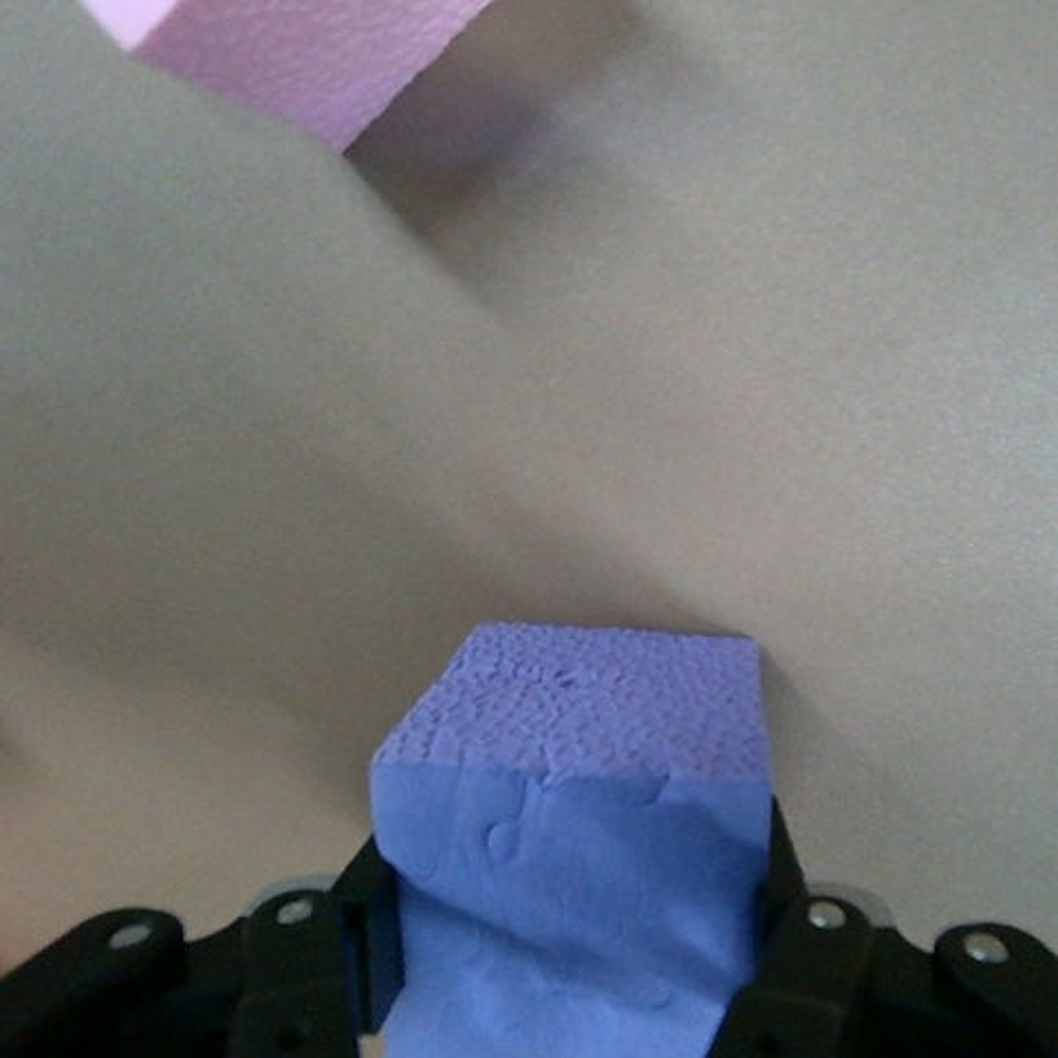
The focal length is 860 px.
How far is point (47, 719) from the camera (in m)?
0.20
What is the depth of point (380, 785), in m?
0.12
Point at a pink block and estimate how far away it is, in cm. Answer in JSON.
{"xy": [322, 65], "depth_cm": 12.9}
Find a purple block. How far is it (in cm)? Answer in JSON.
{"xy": [574, 787], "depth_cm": 12.1}
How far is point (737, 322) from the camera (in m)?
0.16
